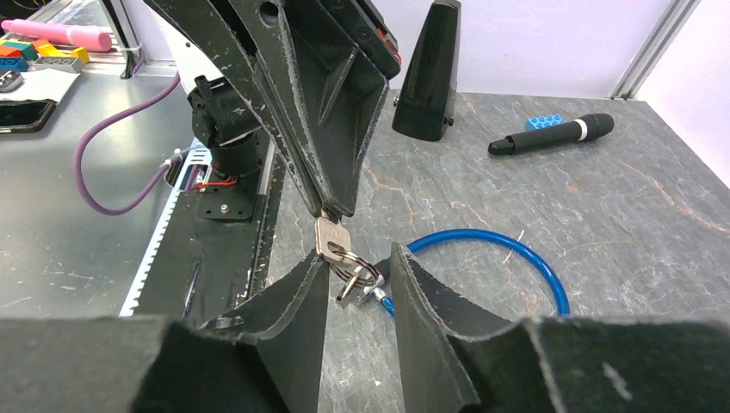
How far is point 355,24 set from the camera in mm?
167

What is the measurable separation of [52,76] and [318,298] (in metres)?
0.799

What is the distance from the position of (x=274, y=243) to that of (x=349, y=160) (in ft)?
1.080

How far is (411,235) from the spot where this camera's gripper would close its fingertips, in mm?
342

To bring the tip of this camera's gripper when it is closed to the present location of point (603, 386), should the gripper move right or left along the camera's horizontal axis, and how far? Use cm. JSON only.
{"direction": "right", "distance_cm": 2.1}

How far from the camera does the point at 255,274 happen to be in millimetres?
432

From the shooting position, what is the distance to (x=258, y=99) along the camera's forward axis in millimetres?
151

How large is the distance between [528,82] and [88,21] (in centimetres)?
96.5

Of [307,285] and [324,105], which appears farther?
[324,105]

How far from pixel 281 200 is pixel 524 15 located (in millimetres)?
572

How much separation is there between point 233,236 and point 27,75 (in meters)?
0.524

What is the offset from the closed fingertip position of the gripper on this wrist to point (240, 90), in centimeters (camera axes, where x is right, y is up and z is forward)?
(-5.0, 6.6, 0.5)

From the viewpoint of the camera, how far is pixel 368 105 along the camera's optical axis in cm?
17.8

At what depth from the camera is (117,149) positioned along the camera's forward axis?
1.818 feet

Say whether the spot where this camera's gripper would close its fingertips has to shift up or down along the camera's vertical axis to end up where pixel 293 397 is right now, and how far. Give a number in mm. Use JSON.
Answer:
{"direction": "down", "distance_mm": 20}

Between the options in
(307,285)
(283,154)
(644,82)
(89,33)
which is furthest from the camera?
(644,82)

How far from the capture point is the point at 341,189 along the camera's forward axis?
144mm

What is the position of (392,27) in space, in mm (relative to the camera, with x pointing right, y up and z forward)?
(54, 341, 697)

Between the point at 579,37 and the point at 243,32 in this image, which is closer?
the point at 243,32

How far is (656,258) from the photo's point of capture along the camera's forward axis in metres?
0.484

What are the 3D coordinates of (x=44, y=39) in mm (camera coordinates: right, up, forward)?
(-623, 330, 721)

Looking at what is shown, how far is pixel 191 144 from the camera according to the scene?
1.878ft

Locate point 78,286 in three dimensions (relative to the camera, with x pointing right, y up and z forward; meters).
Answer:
(-0.313, -0.086, 0.405)

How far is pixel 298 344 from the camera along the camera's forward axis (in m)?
0.076

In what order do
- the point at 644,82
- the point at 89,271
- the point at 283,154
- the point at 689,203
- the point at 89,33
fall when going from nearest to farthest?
the point at 283,154 → the point at 89,271 → the point at 689,203 → the point at 89,33 → the point at 644,82

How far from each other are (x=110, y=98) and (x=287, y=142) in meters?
0.659

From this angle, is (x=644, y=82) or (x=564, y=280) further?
(x=644, y=82)
